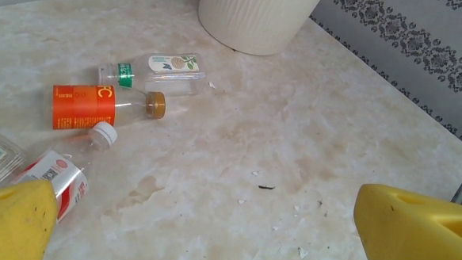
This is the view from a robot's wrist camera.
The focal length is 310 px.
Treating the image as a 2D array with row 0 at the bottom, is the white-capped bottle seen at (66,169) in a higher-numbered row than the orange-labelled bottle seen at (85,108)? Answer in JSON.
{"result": "no"}

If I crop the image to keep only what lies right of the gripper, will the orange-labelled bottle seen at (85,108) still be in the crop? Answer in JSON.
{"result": "no"}

